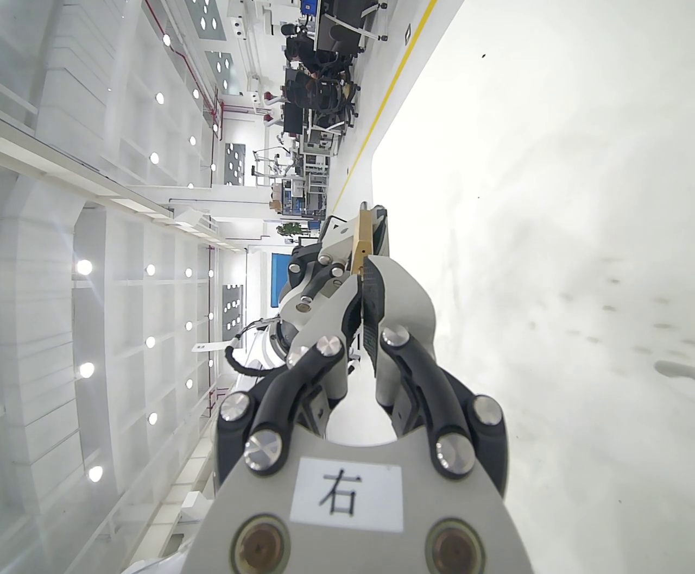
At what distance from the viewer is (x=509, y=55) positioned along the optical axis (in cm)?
22.2

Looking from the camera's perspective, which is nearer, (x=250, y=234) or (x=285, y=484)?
(x=285, y=484)

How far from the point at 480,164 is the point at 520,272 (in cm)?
12.5

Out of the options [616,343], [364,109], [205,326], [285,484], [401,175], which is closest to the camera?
[285,484]

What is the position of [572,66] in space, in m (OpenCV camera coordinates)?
(0.163, -0.145, 0.166)

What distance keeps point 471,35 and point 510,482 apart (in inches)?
18.50

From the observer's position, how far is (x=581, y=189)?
0.168 meters

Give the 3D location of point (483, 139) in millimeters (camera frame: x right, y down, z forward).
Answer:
(146, -138, 265)

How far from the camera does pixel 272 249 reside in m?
6.576

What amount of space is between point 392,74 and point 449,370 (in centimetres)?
306.7

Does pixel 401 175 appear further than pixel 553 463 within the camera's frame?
Yes

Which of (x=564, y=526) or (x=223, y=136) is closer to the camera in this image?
(x=564, y=526)

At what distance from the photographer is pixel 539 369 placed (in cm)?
20.4

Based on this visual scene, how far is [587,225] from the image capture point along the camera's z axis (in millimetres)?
165

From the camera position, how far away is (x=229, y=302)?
632.3 cm

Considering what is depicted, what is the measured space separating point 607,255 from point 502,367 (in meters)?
0.139

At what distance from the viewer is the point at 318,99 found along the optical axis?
13.484ft

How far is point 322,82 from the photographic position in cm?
417.4

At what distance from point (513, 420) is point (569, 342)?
104 mm

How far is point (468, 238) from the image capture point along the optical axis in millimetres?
293

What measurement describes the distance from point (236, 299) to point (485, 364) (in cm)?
672.9

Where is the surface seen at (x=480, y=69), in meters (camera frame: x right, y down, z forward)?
(0.145, -0.213, 0.260)

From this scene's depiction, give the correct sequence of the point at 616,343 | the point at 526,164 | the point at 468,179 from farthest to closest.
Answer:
1. the point at 468,179
2. the point at 526,164
3. the point at 616,343
